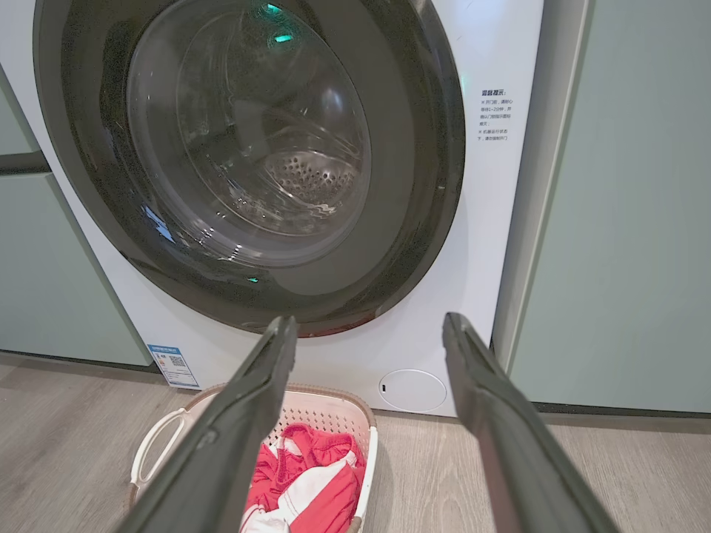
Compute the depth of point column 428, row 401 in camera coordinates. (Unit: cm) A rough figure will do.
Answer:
About 61 centimeters
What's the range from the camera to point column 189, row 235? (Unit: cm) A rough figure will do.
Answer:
About 51 centimeters
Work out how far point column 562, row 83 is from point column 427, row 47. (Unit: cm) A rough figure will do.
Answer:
About 14 centimeters
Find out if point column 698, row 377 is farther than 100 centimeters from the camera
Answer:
Nope
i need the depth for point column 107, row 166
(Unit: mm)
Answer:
About 459 millimeters
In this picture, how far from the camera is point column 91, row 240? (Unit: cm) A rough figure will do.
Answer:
About 55 centimeters
